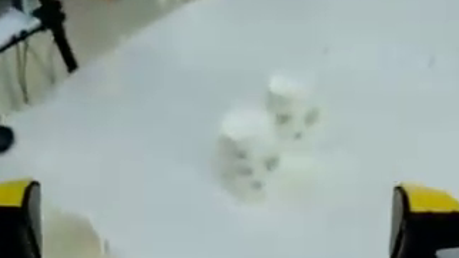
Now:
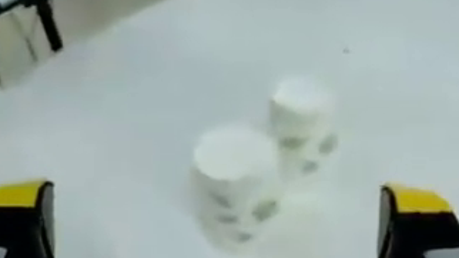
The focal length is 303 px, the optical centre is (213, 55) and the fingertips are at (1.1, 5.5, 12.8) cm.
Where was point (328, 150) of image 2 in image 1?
[312, 121]
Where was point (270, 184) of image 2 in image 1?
[271, 146]
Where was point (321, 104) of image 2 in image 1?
[308, 93]
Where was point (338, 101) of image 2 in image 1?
[322, 90]
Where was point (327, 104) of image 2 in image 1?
[313, 93]
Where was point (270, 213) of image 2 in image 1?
[272, 167]
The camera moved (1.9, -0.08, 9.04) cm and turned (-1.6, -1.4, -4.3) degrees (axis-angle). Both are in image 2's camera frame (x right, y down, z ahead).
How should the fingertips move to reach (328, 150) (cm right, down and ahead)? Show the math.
Same point in image 1: (312, 121)
Lens distortion: too large to triangulate
Depth by eye ≈ 20.8 cm
Right of the camera ≈ 8.6 cm
Down from the camera ≈ 7.1 cm
From the fingertips = (right, down, depth) - fingertips = (8.6, 7.1, 20.8) - (1.1, 5.5, 12.8) = (7.5, 1.6, 8.0) cm
If I closed now, would that point be between the fingertips? no
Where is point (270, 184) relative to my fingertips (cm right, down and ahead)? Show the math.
Same point in image 1: (271, 146)
Lens distortion: too large to triangulate
Depth by eye ≈ 16.6 cm
Right of the camera ≈ 3.3 cm
Down from the camera ≈ 7.7 cm
From the fingertips = (right, down, depth) - fingertips = (3.3, 7.7, 16.6) - (1.1, 5.5, 12.8) = (2.2, 2.2, 3.8) cm
If I closed now, would that point be between the fingertips? no
